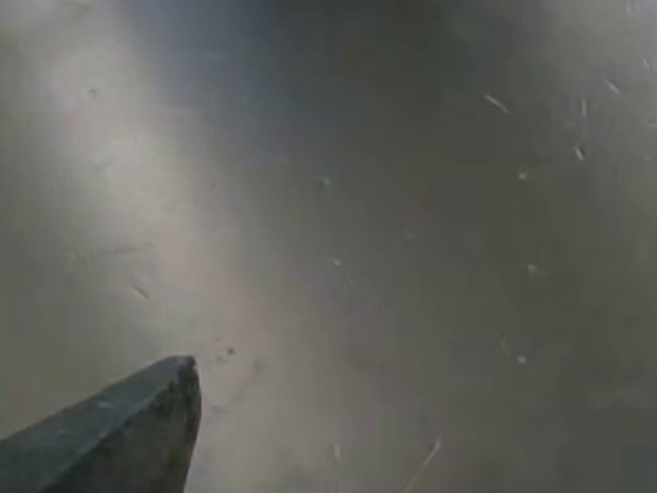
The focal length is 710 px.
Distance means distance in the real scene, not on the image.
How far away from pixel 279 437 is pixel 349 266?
0.174ft

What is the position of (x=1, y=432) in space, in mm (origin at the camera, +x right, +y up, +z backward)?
(-85, -49, -194)

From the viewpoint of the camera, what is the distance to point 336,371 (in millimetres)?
196

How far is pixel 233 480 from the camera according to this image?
185 millimetres

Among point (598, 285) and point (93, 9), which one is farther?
point (93, 9)

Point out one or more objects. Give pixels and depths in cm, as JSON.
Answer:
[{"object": "bare black desk", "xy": [434, 213], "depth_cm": 21.6}]

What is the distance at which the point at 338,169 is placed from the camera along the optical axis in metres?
0.23

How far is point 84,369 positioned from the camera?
0.20 meters

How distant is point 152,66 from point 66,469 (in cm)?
19.5

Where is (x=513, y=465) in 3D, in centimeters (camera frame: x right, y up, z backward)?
(4.9, -5.8, -18.1)

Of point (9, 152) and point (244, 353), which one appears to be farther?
point (9, 152)

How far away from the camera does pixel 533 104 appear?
232 mm

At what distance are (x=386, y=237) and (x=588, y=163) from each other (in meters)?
0.07

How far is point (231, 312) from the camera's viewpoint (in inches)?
8.10

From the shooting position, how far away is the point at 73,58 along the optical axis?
0.25 metres

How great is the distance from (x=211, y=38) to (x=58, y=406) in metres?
0.13

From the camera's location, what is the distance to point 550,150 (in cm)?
22.4

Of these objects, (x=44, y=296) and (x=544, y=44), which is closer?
(x=44, y=296)
